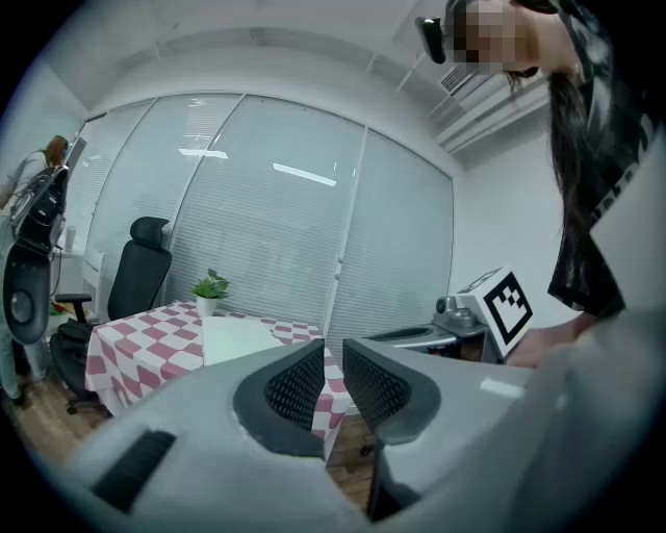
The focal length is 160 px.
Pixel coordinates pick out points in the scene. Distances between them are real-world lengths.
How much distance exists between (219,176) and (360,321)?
1.350 metres

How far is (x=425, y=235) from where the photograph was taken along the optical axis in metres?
1.229

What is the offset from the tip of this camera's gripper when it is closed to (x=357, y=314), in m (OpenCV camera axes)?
(0.155, 0.294, 0.921)

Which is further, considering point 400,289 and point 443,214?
point 443,214

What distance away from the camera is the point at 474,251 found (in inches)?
48.78

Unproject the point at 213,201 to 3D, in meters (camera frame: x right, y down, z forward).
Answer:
(-0.740, -0.387, 0.797)

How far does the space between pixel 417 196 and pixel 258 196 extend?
4.186ft

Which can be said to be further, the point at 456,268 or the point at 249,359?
the point at 456,268

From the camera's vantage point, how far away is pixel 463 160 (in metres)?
1.486

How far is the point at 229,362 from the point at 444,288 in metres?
1.642

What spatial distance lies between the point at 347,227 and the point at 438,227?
929mm

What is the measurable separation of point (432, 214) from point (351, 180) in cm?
82.2

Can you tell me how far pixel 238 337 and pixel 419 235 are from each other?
1.374m

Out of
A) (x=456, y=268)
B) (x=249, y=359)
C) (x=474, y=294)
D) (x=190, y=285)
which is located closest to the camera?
(x=249, y=359)

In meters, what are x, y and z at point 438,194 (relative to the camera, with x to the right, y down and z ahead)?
(1.046, -0.695, 1.318)

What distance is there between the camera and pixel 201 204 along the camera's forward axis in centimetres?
77.4

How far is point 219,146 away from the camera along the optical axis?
79.1 cm

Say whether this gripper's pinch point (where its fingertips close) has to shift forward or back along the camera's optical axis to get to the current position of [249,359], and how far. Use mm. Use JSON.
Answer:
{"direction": "back", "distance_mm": 40}

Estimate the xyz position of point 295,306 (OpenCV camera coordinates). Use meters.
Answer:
(-0.235, 0.262, 0.927)

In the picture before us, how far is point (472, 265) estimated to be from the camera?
3.975 feet

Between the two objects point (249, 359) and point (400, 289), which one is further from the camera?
point (400, 289)

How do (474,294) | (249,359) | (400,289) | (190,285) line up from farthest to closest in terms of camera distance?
(400,289)
(190,285)
(474,294)
(249,359)

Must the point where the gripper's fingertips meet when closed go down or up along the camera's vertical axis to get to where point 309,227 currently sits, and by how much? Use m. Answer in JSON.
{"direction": "up", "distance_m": 0.283}

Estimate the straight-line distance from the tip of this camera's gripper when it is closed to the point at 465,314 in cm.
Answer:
12.0

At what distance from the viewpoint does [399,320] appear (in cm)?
112.3

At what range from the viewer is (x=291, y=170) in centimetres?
93.8

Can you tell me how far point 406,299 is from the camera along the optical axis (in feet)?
3.760
